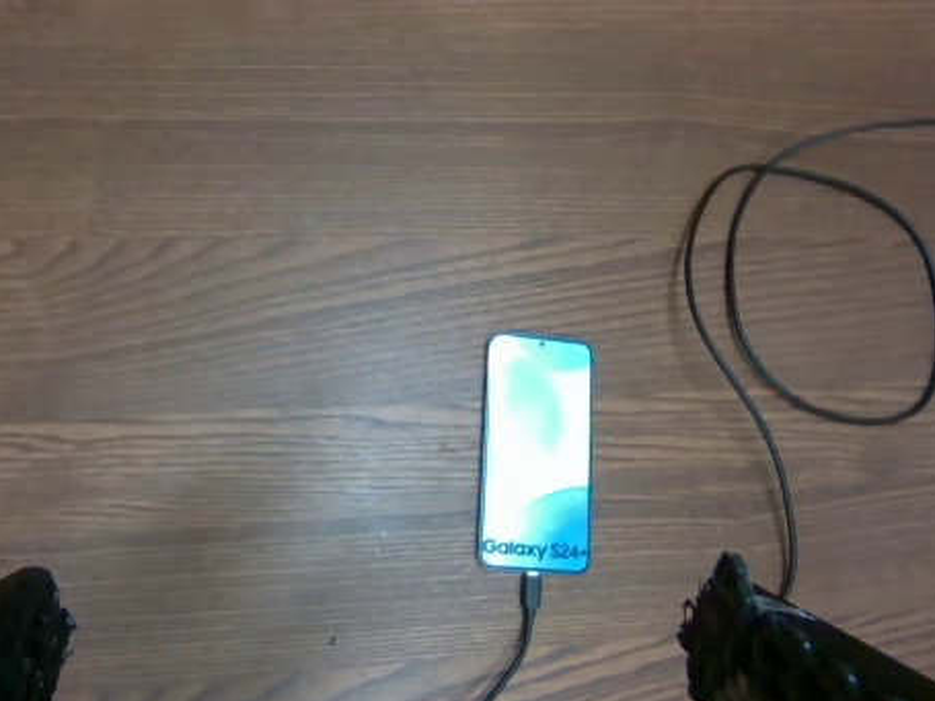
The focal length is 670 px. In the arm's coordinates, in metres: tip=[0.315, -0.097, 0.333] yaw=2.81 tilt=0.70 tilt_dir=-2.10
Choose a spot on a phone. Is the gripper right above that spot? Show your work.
Phone: at (537, 471)
Where the gripper would land: (298, 543)
Offset right in the image ≈ 0.157 m
Offset up in the image ≈ 0.048 m
Image right, in the arm's axes = (cos(yaw), sin(yaw)) = (cos(2.81), sin(2.81)) = (-0.946, 0.326)
Image up, in the arm's axes = (-sin(yaw), cos(yaw)) = (-0.326, -0.946)
Move = offset right × image right + offset up × image up = 0.157 × (-0.946, 0.326) + 0.048 × (-0.326, -0.946) = (-0.164, 0.006) m
New position = tip + move = (0.315, -0.097) + (-0.164, 0.006) = (0.151, -0.091) m
Distance to move = √((-0.164)² + 0.006²) = 0.164 m
Lined up (within 0.02 m)? 0.164 ≥ 0.02, so no
